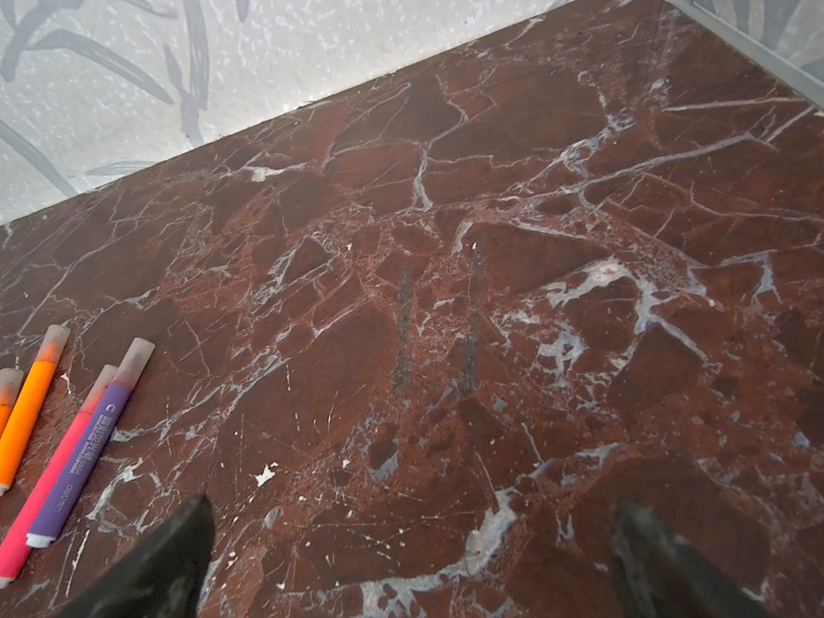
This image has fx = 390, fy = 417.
[request] State the up/down offset of the purple pen at <45, 530> from the gripper's pointing line in the gripper's frame. Give it in inches.
[reply] down 5.9
[request] The pink pen at <6, 565>: still ahead of the fingertips after they advance 4.7 inches in the direction they face? (yes/no)
[reply] No
[request] lateral delta fingertips to the purple pen at <45, 530>
Give it in inches.
[reply] left 8.8
[request] In tool terms, how much left/right and up/down until the tool tip points at the pink pen at <6, 565> in inches?
[reply] left 9.5 and down 6.4
[request] What is the separation between the fingertips and the pale translucent pen cap at <142, 348> in inches? Just the number.
[reply] 11.9
[request] Forward distance along the tool axis, fingertips to the purple pen at <45, 530> in inches? Just the number.
[reply] 3.8
